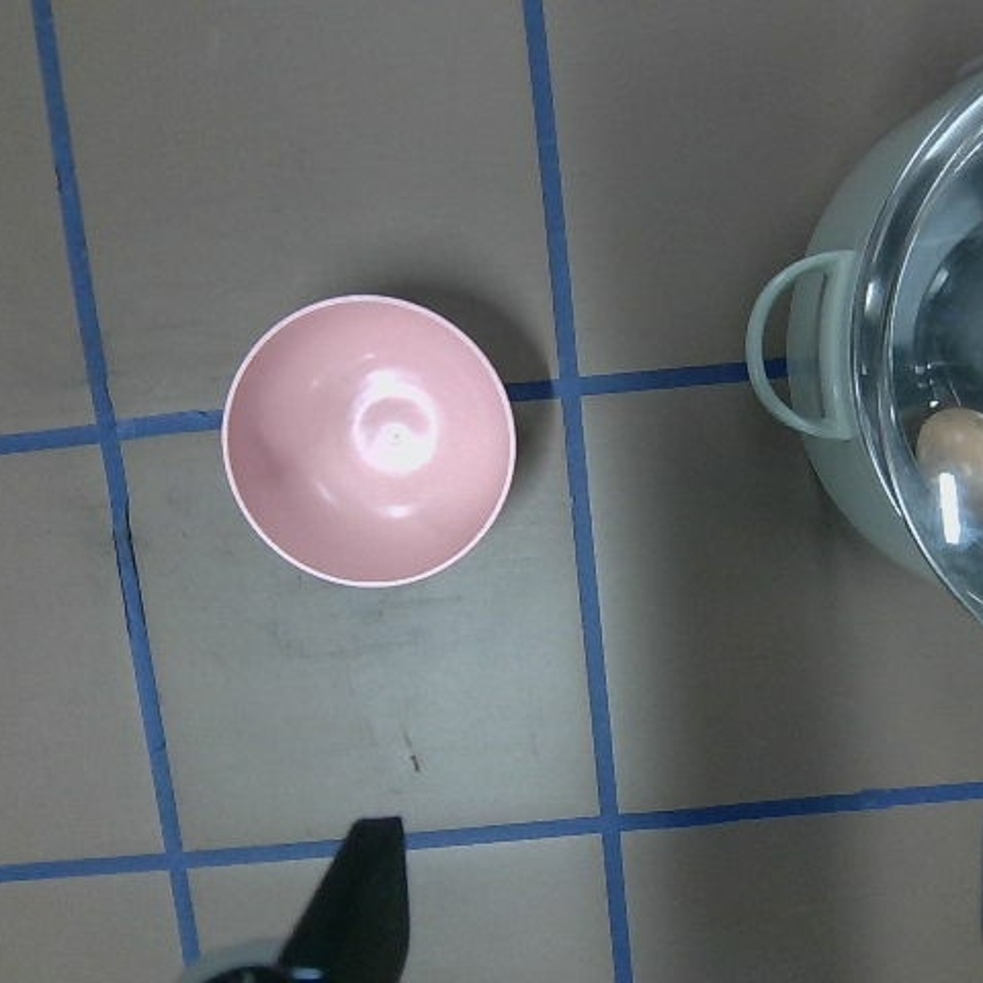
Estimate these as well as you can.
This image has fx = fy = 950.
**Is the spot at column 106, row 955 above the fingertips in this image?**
no

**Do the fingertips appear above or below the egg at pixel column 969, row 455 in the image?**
below

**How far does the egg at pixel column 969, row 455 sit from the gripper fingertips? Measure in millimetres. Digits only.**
300

